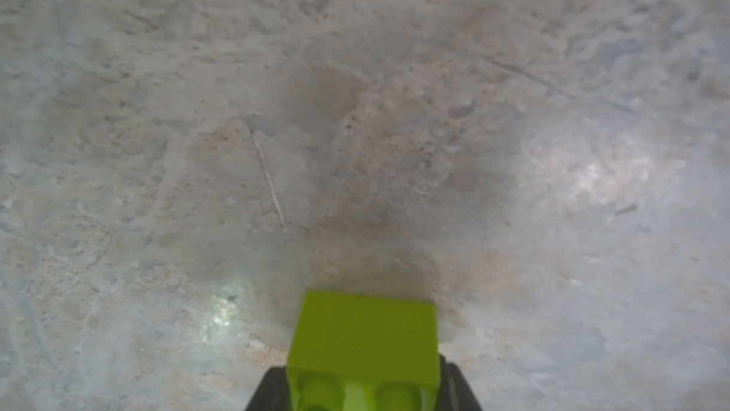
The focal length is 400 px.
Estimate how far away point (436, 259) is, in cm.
8.4
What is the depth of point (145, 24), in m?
0.067
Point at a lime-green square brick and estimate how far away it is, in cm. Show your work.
Location: (365, 354)
Endpoints: (288, 377), (437, 393)
Span in the image = sqrt((437 - 288)**2 + (393 - 377)**2) = 150 px
Actual span ~ 3.0 cm
Distance from the camera = focal length * actual span / span in the image = 400 * 3.0 / 150 = 8.0 cm
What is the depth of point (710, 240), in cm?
7.6
